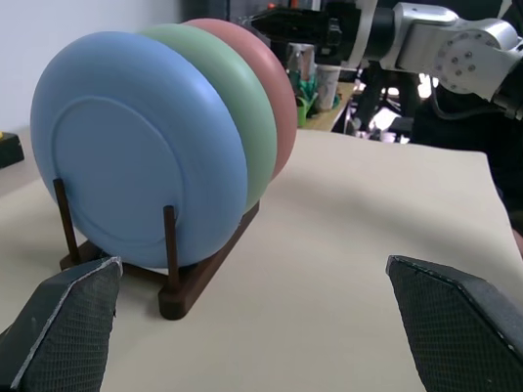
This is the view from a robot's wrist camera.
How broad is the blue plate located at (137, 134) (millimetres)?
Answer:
171
